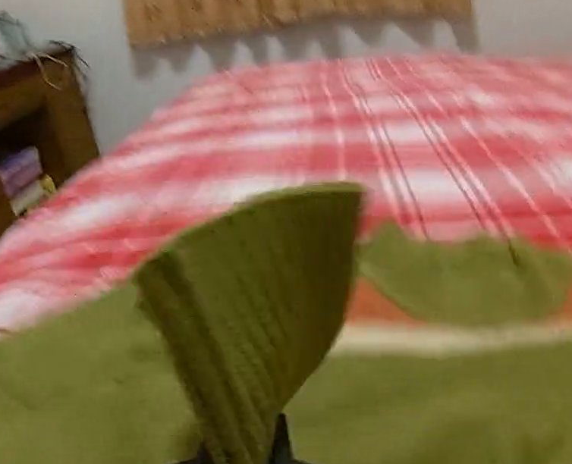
[request] Measure how far the surface at (155, 51) and the surface at (455, 456) are from each other. (in m) Roughly is fine. Digits only.
[reply] 2.1
[request] In terms of distance to the camera, which is greater: the surface at (39, 51) or the surface at (455, 456)?
[reply] surface at (39, 51)
[request] What depth does the camera see the surface at (155, 51) at in m? Roughly is fine. Digits only.
[reply] 2.0
[request] How far back from the lens is the surface at (427, 15) in m? Roughly is fine. Digits only.
[reply] 1.8
[request] Tell me the distance from the viewpoint to the surface at (517, 7). (in m) Roughly is fine. Digits only.
[reply] 1.7
